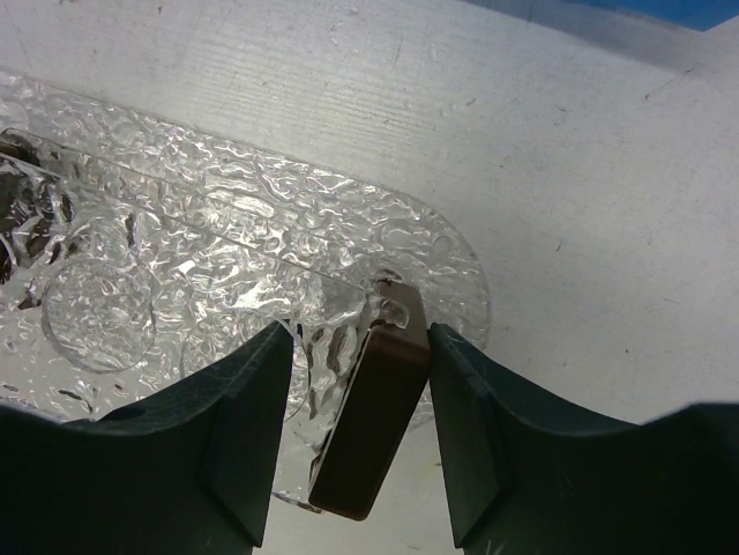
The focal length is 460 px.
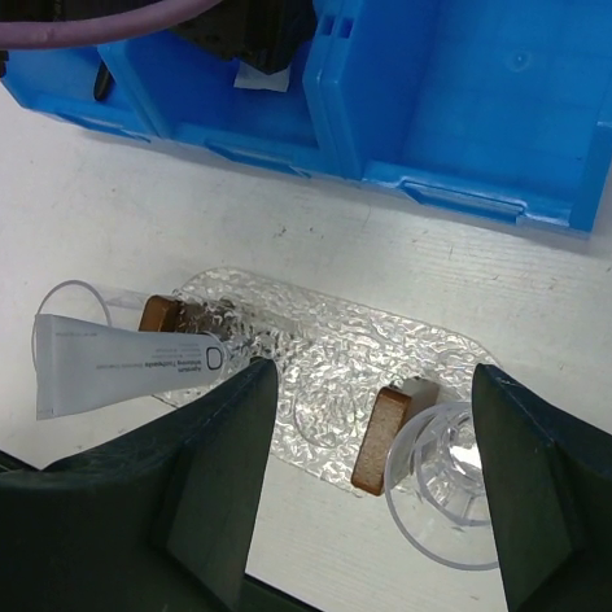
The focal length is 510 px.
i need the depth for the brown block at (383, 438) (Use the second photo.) 283 millimetres
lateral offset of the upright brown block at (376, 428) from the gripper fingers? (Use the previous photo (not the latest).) 5 millimetres to the right
